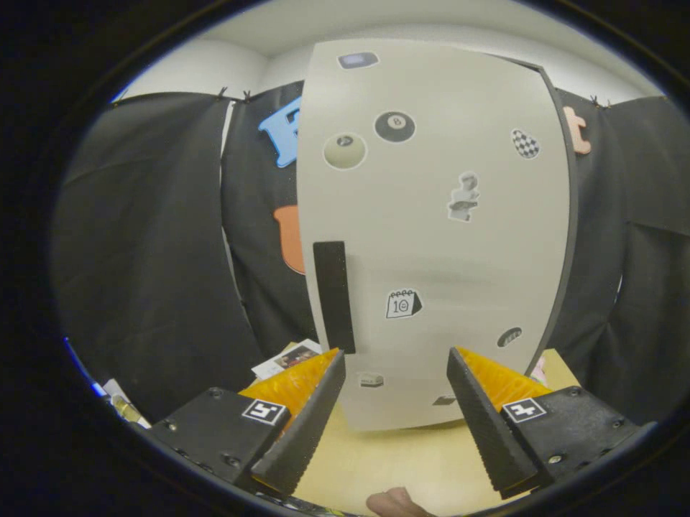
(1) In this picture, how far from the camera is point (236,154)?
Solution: The depth is 97.0 cm.
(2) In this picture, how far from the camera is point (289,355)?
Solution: The depth is 67.9 cm.
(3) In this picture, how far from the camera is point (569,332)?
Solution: The depth is 72.6 cm.
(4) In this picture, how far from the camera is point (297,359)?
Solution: The depth is 66.1 cm.
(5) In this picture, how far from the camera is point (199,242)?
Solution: The depth is 89.2 cm.
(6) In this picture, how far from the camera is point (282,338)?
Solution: The depth is 108.6 cm.
